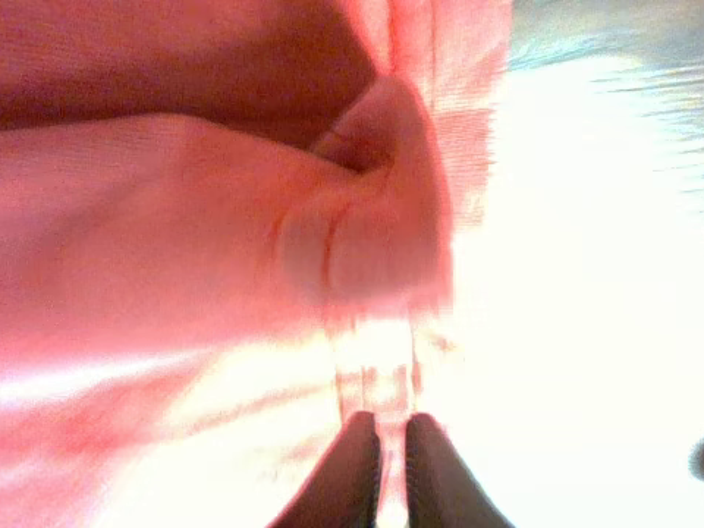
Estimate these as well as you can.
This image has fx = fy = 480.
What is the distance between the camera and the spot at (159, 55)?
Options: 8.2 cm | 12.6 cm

8.2 cm

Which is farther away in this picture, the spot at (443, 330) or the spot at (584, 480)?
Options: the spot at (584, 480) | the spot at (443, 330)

the spot at (584, 480)

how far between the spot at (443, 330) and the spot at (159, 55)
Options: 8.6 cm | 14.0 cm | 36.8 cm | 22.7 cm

8.6 cm

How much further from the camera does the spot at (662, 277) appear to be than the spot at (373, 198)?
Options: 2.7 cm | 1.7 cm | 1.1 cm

2.7 cm

